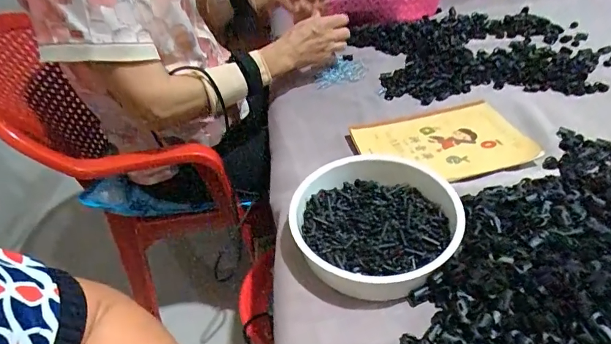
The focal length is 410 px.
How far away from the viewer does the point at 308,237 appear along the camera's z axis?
0.409 meters

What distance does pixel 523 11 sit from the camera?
0.825 meters

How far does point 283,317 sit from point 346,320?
6.0 centimetres

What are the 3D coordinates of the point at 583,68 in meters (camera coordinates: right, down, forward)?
(0.444, -0.166, 0.654)

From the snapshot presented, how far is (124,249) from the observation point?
92.6 centimetres

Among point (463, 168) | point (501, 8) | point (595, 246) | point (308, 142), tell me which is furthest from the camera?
point (501, 8)

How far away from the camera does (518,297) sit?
1.069 ft

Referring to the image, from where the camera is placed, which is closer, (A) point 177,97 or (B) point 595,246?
(B) point 595,246

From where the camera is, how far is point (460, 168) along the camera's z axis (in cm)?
50.4

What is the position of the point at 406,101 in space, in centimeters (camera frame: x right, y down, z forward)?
(16.1, -11.1, 65.0)

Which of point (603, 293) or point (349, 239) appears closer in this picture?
point (603, 293)

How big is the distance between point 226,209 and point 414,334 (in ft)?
1.594

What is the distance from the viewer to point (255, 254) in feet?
2.557

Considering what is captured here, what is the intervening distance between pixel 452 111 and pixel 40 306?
0.535 metres

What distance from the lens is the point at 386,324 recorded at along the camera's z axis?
13.96 inches

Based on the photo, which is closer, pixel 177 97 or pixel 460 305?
pixel 460 305

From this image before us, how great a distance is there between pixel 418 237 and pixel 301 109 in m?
0.323

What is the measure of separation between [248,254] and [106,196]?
289 millimetres

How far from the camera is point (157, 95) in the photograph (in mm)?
590

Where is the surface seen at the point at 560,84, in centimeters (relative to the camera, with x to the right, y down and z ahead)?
(39.6, -13.7, 63.6)

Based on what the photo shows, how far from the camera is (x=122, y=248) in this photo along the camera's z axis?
927mm

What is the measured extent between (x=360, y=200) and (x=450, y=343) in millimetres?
166

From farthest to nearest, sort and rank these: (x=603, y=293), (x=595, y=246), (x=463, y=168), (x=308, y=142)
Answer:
1. (x=308, y=142)
2. (x=463, y=168)
3. (x=595, y=246)
4. (x=603, y=293)
